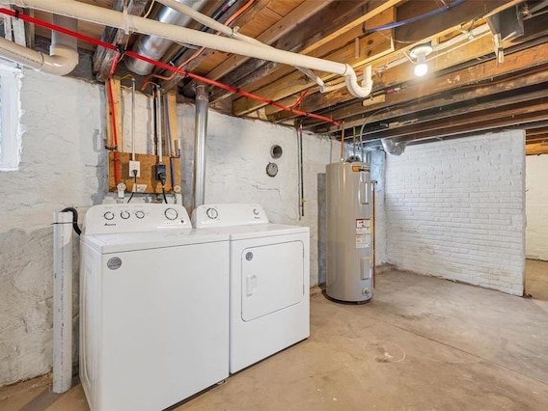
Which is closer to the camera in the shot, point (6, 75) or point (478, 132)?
point (6, 75)

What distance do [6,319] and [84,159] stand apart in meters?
1.09

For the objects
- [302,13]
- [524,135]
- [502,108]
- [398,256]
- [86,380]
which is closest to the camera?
[302,13]

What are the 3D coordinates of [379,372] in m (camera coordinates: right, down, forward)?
(0.70, 1.11, 1.81)

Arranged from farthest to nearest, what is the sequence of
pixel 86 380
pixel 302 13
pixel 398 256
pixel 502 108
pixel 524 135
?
pixel 398 256
pixel 524 135
pixel 502 108
pixel 86 380
pixel 302 13

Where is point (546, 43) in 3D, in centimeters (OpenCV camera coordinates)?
(168, -99, 165)

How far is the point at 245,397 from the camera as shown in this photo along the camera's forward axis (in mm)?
1625

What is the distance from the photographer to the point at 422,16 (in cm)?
129

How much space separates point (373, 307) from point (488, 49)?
242cm

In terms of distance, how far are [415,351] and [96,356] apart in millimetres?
2077

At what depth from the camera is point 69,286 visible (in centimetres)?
176

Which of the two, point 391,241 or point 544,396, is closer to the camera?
point 544,396

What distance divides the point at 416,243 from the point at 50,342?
4.40 metres

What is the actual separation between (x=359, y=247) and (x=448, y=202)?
1.89 meters

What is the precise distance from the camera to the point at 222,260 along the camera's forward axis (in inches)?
68.1

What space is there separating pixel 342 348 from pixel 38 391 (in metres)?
1.99

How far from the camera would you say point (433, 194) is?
4.04m

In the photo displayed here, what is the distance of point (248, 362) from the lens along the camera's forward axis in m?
1.88

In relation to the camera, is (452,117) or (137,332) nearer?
(137,332)

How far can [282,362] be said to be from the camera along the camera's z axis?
197 centimetres

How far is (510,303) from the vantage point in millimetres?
3006

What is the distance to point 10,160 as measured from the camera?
72.3 inches

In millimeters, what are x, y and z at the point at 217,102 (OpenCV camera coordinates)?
(-535, -985, 2680)
